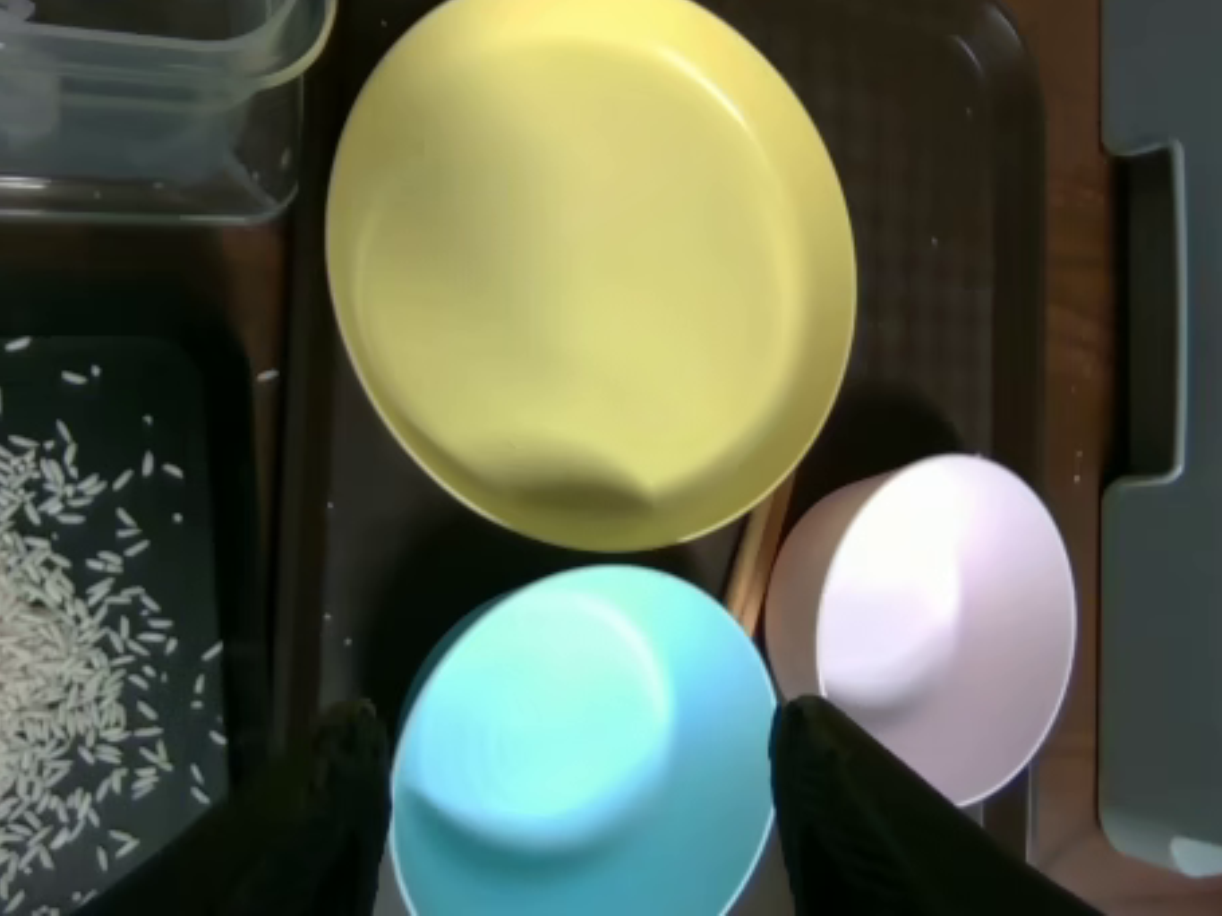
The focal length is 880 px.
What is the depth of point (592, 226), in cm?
29.3
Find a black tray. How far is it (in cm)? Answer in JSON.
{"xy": [893, 44], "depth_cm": 35.1}
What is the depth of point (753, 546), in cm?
31.8
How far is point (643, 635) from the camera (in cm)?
29.4
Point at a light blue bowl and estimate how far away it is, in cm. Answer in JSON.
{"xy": [581, 764], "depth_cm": 28.9}
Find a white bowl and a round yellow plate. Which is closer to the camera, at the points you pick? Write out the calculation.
White bowl: pixel (922, 581), depth ≈ 34.8 cm
Round yellow plate: pixel (594, 235), depth ≈ 29.3 cm
Compare the depths: 29.3 < 34.8
Answer: round yellow plate
